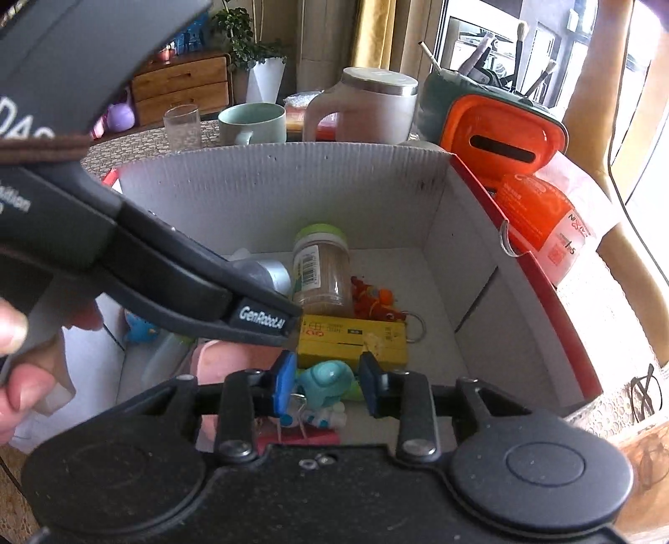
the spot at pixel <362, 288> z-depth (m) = 0.24
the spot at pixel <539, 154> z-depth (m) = 0.31
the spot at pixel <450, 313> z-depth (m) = 0.24
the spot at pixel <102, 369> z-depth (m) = 0.16
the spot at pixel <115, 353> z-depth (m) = 0.18
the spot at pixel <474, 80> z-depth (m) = 0.30
